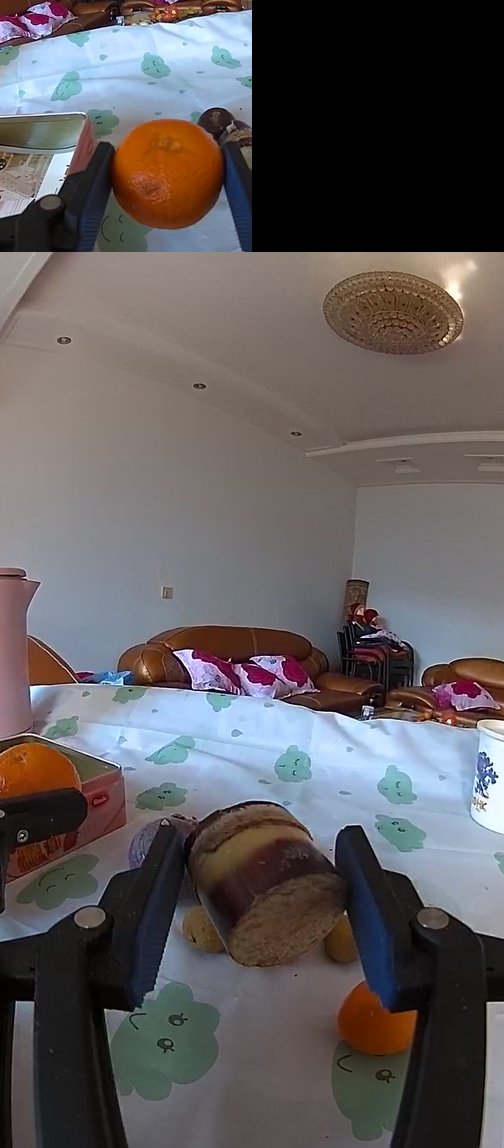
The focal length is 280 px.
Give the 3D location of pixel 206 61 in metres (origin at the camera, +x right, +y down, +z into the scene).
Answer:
(0.135, -0.108, 0.449)

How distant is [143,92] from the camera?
37.9cm

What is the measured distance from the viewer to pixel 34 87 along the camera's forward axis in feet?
1.403

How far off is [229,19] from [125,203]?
48.0cm

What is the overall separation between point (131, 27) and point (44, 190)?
0.340m

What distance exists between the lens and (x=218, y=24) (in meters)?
0.473

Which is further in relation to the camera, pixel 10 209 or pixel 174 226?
pixel 10 209

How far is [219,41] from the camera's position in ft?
1.506

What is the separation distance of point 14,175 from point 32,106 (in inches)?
6.12

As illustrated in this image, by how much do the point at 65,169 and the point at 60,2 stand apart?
3.511 metres

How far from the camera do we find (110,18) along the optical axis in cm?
332.5

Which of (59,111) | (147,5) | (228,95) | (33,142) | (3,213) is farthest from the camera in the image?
(147,5)

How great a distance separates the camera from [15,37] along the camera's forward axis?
2214mm

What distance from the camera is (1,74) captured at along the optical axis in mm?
434

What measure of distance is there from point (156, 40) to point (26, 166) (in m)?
0.309

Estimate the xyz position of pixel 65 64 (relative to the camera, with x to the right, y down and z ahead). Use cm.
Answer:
(-10.2, -9.9, 44.8)

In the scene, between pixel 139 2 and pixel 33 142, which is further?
pixel 139 2

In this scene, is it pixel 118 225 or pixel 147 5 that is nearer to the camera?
pixel 118 225

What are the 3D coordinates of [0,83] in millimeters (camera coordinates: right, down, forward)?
(-211, -61, 429)

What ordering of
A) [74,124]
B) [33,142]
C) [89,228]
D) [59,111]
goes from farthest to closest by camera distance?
[59,111] > [33,142] > [74,124] > [89,228]

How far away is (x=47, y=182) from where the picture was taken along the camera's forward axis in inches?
9.93

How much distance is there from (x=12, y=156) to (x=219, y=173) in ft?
0.810

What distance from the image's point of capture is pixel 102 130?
315mm
